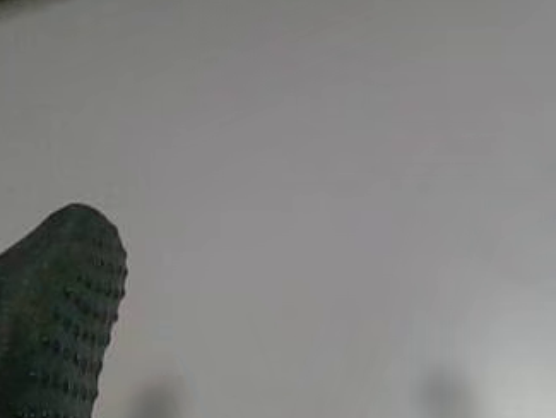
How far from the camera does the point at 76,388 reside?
3.22 inches

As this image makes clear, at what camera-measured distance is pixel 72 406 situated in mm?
81

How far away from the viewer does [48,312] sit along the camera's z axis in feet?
0.25

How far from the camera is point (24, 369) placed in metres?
0.07

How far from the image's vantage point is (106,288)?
3.79 inches

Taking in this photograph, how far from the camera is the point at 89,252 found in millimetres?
90
